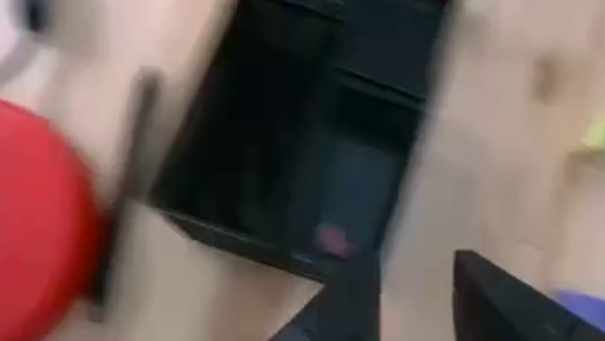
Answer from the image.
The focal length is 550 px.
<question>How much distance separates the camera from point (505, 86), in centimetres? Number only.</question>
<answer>34.0</answer>
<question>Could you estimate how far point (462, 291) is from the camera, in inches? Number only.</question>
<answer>3.6</answer>
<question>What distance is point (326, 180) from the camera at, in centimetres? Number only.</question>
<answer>31.7</answer>
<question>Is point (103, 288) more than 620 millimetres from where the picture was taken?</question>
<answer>No.</answer>
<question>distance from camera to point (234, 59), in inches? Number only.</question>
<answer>9.6</answer>
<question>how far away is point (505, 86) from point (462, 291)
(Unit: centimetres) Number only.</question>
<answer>28.0</answer>
